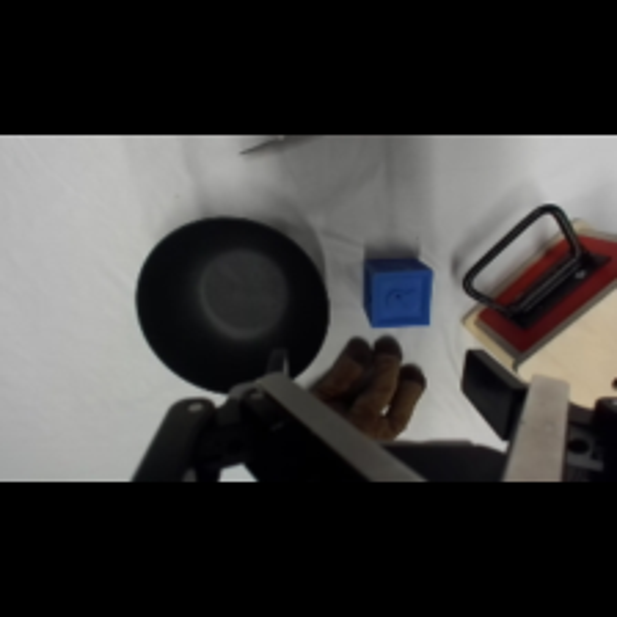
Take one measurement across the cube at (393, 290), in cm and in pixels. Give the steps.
Actual size ≈ 6.0 cm
Edge pixels: (364, 290), (431, 290)
Size in the image = 431 − 364 = 67 px
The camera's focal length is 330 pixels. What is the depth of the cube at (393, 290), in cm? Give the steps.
Distance = focal length × actual size / size in the image = 330 × 6.0 / 67 = 29.6 cm
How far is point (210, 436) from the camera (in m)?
0.10
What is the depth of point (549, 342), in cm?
26.5
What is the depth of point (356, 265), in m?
0.35
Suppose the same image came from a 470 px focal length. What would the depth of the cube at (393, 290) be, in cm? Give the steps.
Distance = focal length × actual size / size in the image = 470 × 6.0 / 67 = 42.1 cm
